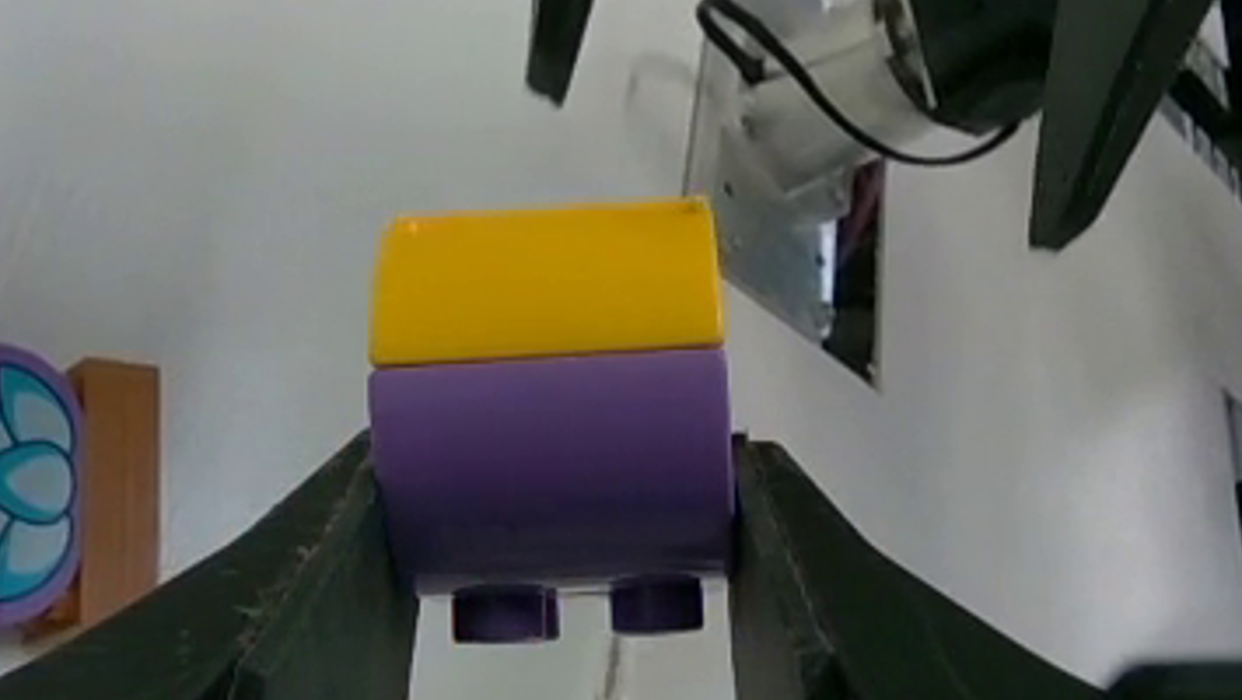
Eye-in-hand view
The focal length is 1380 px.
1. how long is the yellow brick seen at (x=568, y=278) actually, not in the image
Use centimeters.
3.1 centimeters
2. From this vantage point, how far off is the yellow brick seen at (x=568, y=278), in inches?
4.8 inches
